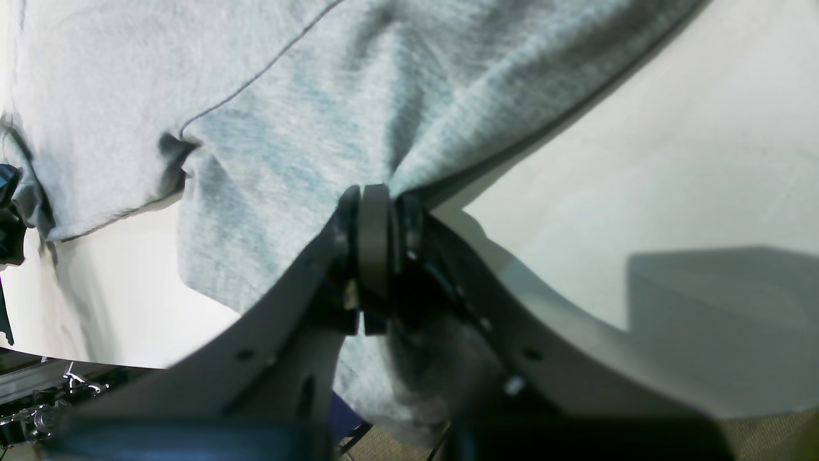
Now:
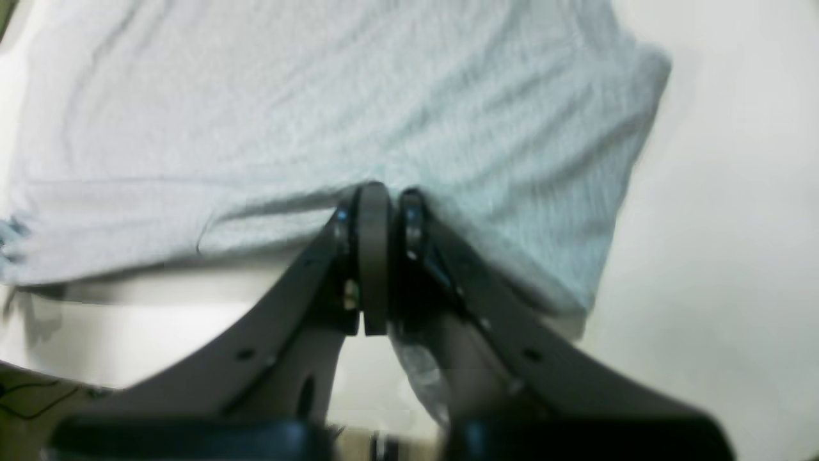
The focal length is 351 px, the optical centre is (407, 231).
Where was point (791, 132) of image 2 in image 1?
out of view
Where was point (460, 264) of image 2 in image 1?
on the gripper
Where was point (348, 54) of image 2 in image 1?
out of view
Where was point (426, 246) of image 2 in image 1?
on the gripper
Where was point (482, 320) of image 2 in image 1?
on the gripper
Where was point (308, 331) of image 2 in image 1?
on the gripper
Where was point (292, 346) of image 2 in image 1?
on the gripper
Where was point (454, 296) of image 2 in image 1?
on the gripper
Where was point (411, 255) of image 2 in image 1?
on the gripper
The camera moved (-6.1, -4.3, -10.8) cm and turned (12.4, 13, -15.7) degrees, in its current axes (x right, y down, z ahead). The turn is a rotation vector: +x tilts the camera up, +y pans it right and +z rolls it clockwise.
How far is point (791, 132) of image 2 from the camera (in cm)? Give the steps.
In image 1: out of view, so can't triangulate
Depth ≈ 17.7 cm
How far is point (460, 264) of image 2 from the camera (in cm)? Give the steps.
In image 1: it moves with the camera, so can't triangulate
Depth ≈ 8.5 cm
